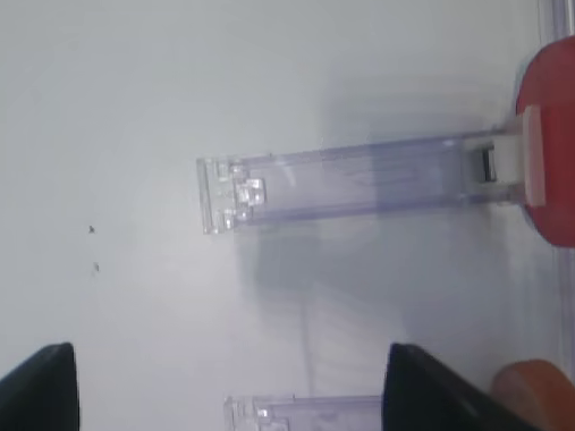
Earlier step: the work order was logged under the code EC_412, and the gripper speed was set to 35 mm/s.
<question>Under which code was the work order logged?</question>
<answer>EC_412</answer>
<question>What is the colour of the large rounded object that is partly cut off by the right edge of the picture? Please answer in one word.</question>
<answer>Red</answer>
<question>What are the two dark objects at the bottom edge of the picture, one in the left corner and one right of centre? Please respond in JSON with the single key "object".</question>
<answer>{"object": "gripper fingers"}</answer>
<question>Is the point located at <559, 137> less than 0.1 m away from the gripper tips or not? (Y/N)</question>
<answer>N</answer>
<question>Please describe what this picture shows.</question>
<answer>The picture shows a pale surface with a long, transparent piece that has a white end next to a red rounded object, a second transparent piece partly in view below, an orange-brown rounded object at the lower right, and two dark gripper fingers at the bottom edge.</answer>
